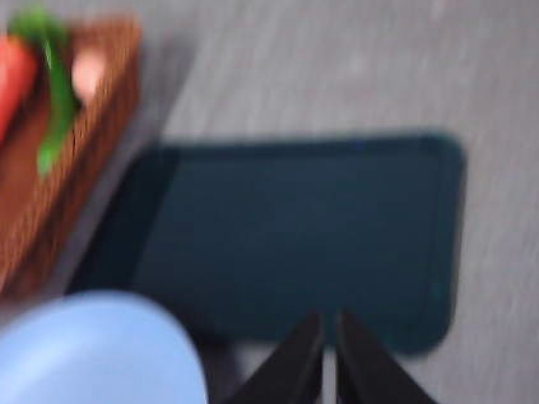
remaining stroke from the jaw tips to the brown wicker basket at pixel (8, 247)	20.5 centimetres
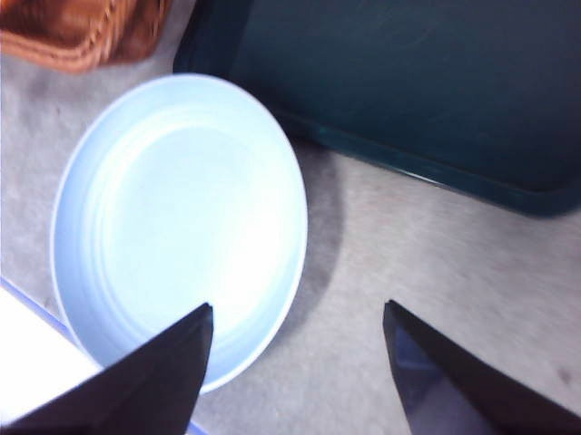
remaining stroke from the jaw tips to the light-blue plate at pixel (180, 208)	15.5 centimetres
